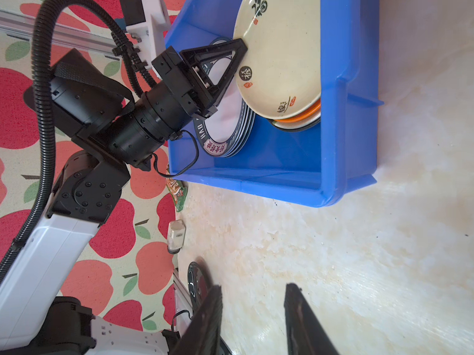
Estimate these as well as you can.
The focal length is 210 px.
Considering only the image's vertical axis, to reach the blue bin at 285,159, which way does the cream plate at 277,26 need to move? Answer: down
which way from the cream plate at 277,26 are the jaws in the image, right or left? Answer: left
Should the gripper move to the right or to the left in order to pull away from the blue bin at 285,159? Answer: left
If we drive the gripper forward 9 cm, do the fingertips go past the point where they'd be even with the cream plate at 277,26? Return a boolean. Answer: false
